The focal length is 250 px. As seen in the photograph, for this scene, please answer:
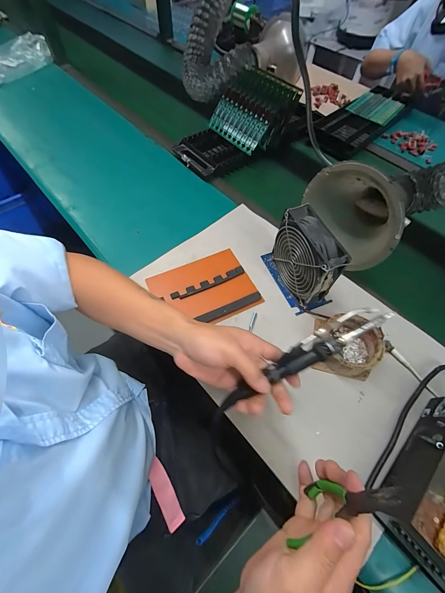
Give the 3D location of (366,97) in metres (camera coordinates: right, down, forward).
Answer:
(0.446, -0.615, 0.784)

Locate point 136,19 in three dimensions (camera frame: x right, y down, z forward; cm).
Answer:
(-36.6, -117.8, 107.6)

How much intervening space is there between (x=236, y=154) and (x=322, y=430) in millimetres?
587

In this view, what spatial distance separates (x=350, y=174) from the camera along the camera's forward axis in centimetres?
38.5

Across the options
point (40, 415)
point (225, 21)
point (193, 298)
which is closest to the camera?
point (40, 415)

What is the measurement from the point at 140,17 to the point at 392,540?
1751 mm

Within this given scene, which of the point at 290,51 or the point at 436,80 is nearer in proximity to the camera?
the point at 290,51

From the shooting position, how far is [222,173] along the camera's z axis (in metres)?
0.612

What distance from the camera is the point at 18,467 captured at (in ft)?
0.647

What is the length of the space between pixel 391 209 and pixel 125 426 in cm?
48.6

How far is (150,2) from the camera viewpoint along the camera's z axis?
109.0 cm

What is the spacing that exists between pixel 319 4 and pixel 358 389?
231.7 cm

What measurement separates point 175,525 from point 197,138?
0.823 metres

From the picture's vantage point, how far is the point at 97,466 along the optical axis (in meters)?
0.275

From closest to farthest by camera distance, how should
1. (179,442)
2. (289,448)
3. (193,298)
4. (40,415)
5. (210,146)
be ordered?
1. (40,415)
2. (289,448)
3. (193,298)
4. (179,442)
5. (210,146)

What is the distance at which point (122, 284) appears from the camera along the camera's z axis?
0.349 meters

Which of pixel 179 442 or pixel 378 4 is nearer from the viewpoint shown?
pixel 179 442

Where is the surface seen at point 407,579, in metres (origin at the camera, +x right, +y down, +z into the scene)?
(0.198, 0.303, 0.271)

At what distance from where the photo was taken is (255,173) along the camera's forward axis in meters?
0.628

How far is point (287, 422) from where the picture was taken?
1.131 ft

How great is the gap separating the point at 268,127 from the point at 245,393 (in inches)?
23.11

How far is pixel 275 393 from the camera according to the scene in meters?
0.285
